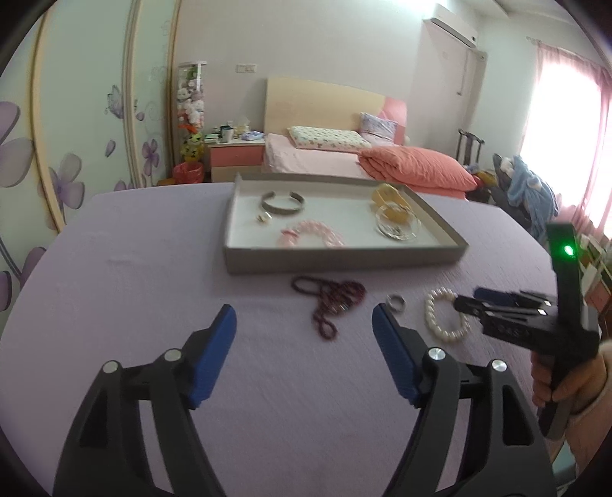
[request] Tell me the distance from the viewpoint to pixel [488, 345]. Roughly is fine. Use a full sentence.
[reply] Pixel [488, 345] is at a depth of 0.19m.
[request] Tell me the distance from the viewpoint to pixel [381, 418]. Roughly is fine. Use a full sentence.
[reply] Pixel [381, 418] is at a depth of 0.14m.
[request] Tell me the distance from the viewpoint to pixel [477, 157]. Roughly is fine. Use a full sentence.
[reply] Pixel [477, 157] is at a depth of 2.13m.
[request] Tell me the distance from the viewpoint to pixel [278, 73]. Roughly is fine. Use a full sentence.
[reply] Pixel [278, 73] is at a depth of 1.67m.
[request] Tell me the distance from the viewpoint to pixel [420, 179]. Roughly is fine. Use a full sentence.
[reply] Pixel [420, 179] is at a depth of 1.19m.
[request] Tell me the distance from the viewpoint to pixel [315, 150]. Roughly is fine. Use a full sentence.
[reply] Pixel [315, 150] is at a depth of 1.73m.
